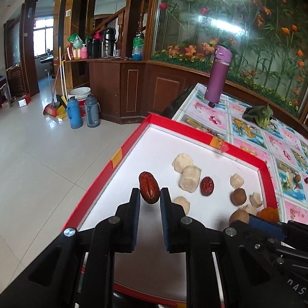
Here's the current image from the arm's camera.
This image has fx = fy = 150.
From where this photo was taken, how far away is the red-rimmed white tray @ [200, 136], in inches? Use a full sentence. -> The range from the camera to the red-rimmed white tray @ [200, 136] is 10.1 in.
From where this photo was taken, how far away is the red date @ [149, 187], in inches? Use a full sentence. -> The range from the camera to the red date @ [149, 187] is 4.7 in.
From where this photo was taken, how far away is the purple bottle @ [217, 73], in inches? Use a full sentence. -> The range from the camera to the purple bottle @ [217, 73] is 16.3 in.
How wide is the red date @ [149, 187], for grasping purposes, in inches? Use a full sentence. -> The true width of the red date @ [149, 187] is 0.6 in.
